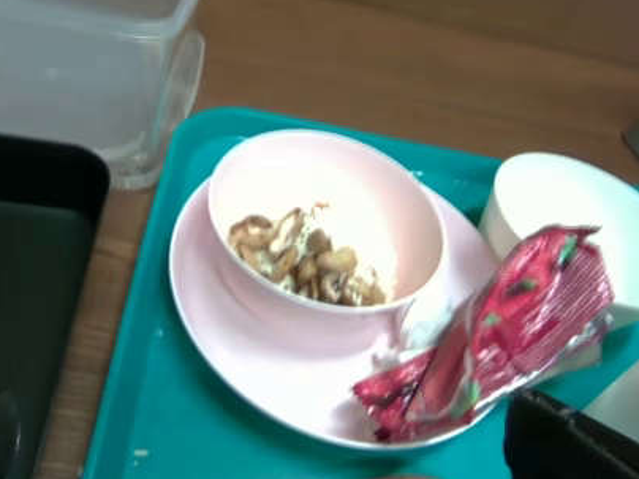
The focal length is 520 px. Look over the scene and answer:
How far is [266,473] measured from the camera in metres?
0.216

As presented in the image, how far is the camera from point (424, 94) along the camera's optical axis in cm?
45.9

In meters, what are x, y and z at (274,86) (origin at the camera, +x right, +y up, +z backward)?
(-0.037, 0.122, -0.405)

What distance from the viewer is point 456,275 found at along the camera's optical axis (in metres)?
0.306

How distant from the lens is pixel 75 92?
0.910ft

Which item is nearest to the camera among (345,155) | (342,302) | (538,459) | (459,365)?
(538,459)

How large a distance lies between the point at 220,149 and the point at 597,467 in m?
0.296

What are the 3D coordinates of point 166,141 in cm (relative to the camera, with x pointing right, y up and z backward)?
(-9.7, 6.2, -31.7)

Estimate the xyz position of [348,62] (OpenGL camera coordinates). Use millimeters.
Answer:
(25, 159, -462)

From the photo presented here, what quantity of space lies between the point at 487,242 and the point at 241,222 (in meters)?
0.148

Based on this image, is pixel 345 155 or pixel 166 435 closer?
pixel 166 435

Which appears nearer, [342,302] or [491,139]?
[342,302]

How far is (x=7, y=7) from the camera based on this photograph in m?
0.215

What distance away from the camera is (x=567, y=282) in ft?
0.780

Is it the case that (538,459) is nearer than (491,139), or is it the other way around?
(538,459)

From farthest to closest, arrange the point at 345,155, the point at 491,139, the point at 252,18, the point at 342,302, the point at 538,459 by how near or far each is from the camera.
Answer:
the point at 252,18
the point at 491,139
the point at 345,155
the point at 342,302
the point at 538,459

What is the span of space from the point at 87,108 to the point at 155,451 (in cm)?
19.2

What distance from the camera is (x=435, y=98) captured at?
46.0cm

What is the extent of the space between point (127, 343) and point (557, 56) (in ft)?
1.863

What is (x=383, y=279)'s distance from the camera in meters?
0.287

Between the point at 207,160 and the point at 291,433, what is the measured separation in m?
0.179

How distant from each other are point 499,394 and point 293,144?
0.159 metres

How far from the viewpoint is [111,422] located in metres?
0.197
